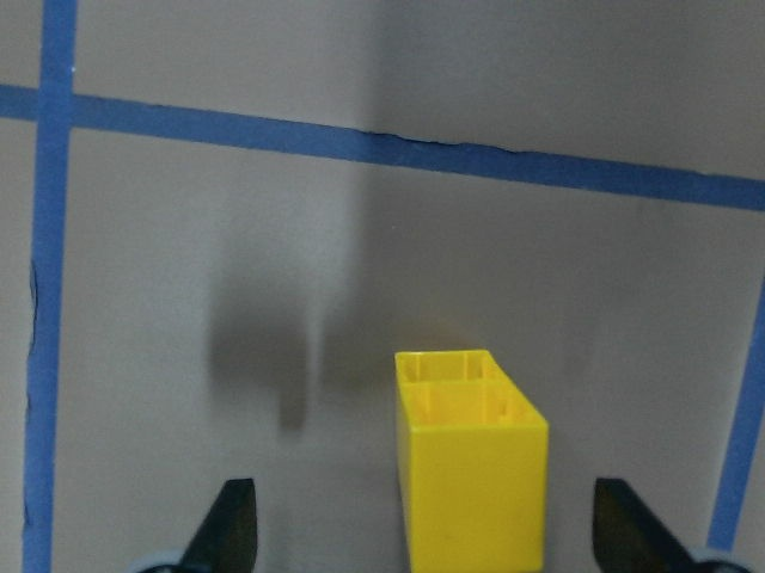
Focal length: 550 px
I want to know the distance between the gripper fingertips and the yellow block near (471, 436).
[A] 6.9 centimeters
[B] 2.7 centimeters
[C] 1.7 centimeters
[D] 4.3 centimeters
[D] 4.3 centimeters
